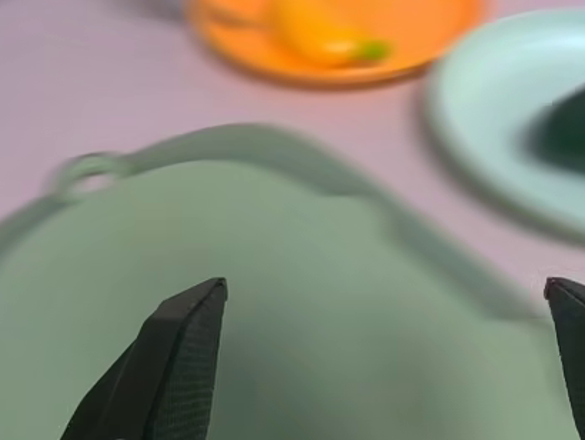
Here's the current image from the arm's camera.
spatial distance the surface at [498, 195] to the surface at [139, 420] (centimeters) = 23.1
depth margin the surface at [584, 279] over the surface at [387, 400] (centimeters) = 3.1
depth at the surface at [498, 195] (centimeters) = 27.2
